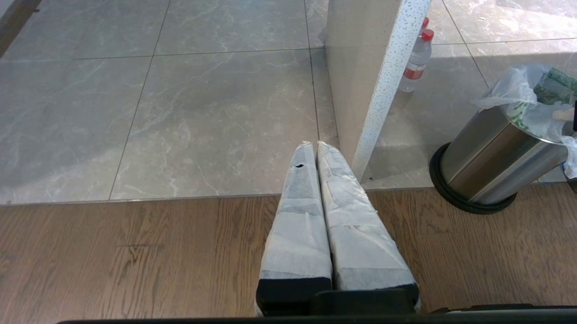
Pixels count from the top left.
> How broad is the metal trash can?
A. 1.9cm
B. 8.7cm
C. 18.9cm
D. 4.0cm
C. 18.9cm
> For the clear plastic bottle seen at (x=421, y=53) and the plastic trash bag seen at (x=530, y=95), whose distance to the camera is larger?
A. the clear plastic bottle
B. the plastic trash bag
A. the clear plastic bottle
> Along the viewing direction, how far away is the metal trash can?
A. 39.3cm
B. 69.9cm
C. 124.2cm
B. 69.9cm
